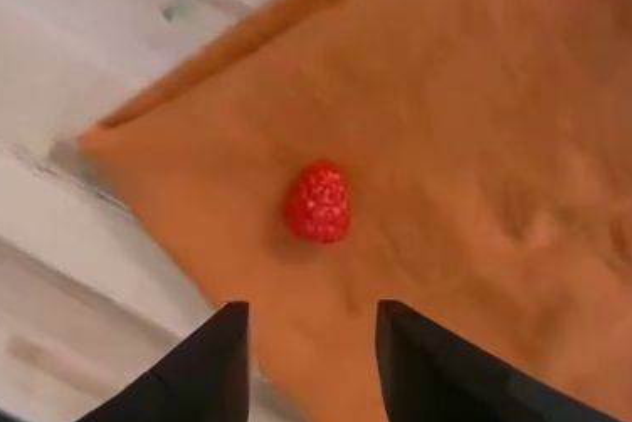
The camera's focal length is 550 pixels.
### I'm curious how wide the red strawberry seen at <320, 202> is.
~2.3cm.

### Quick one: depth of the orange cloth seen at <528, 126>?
~17.5cm.

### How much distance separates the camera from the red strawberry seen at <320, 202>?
~18.4cm.

